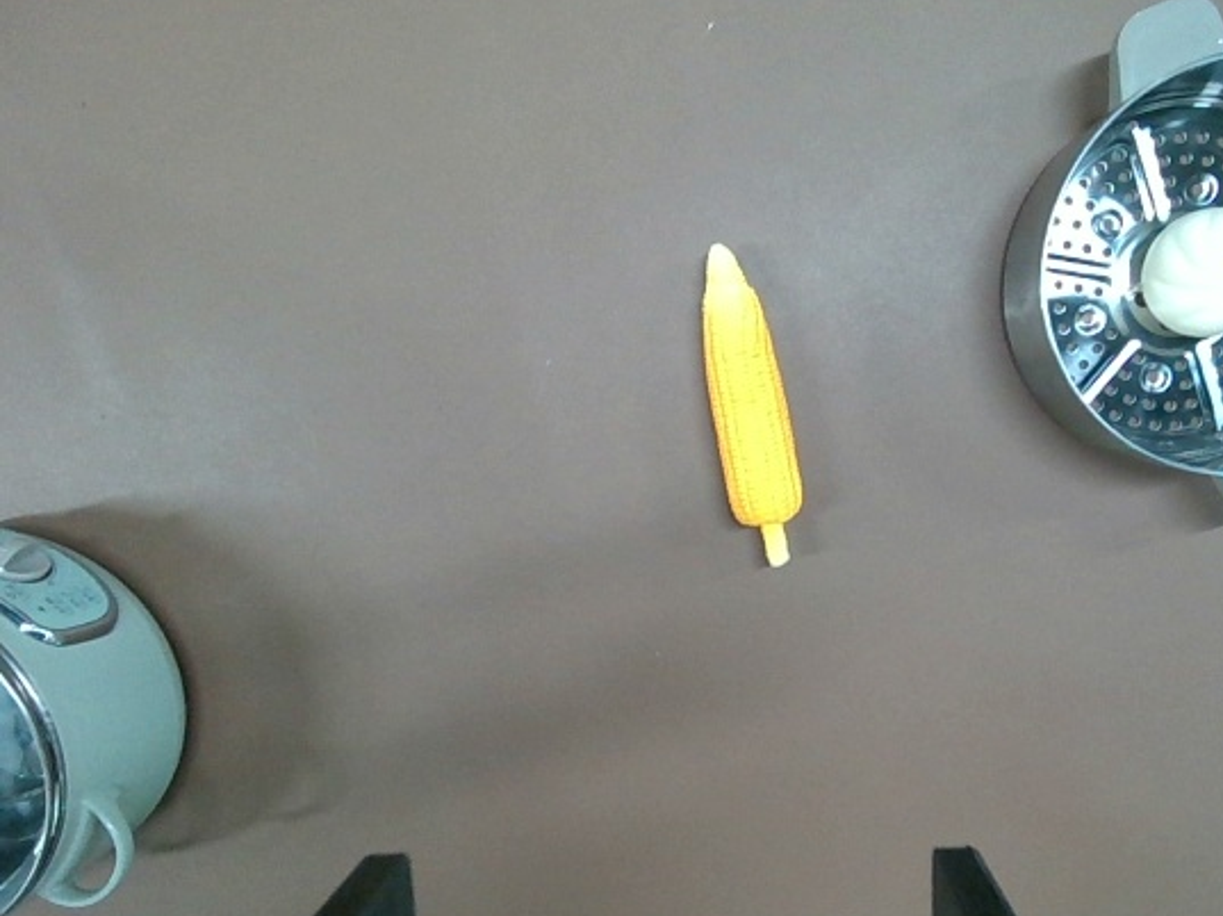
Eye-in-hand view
What's the overall length of the corn at 745,390? 21.3 centimetres
Does a 2.7 centimetres opening suffice to grasp the corn at 745,390 across its width? No
depth of the lid at 28,750 49.9 centimetres
